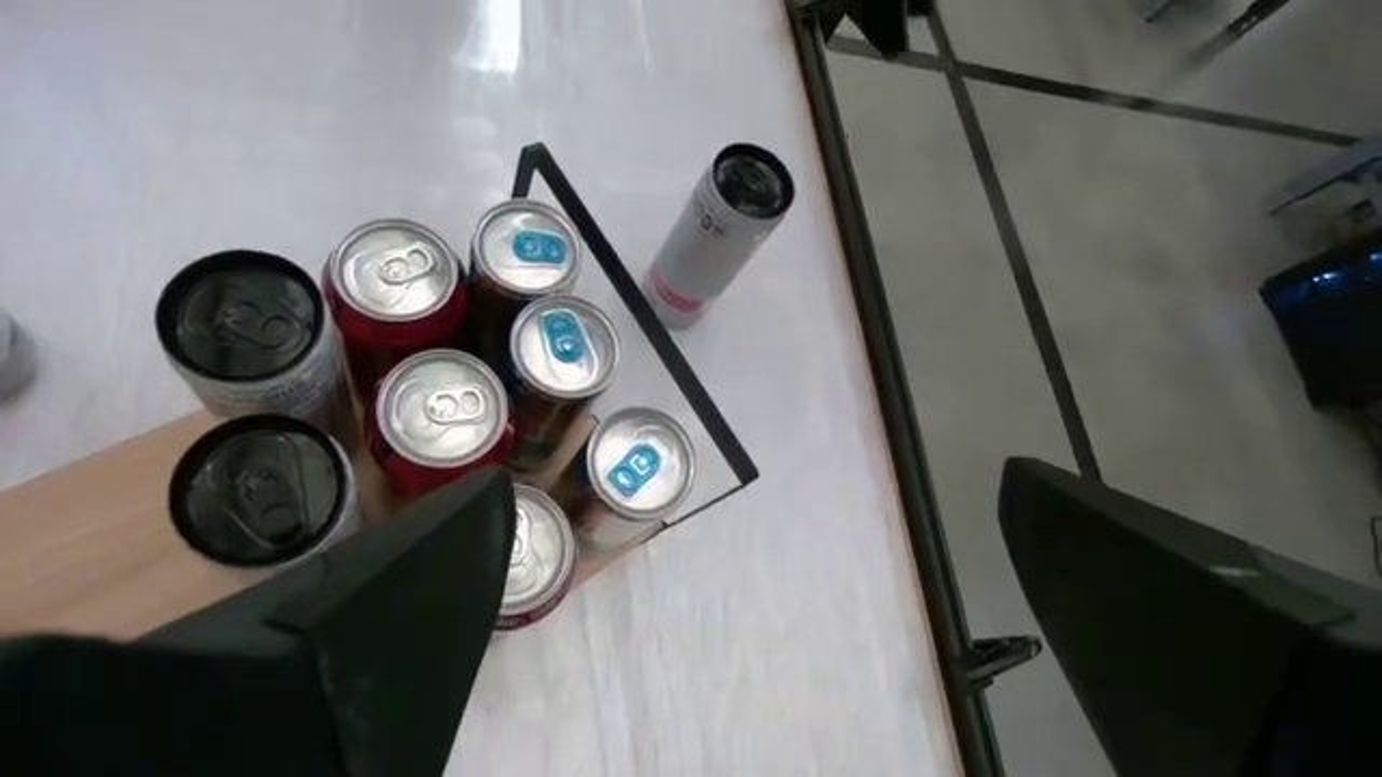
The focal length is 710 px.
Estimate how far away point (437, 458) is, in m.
0.295
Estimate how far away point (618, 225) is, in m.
0.572
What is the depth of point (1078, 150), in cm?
234.1
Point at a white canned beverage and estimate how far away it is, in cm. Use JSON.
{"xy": [262, 486], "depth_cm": 24.3}
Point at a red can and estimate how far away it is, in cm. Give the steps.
Location: (396, 273)
Endpoints: (354, 232), (422, 348)
Size in pixels = √((422 - 354)² + (348 - 232)²) = 134 px
Actual size ≈ 6.1 cm
Distance = focal length · actual size / size in pixels = 710 · 6.1 / 134 = 32.3 cm
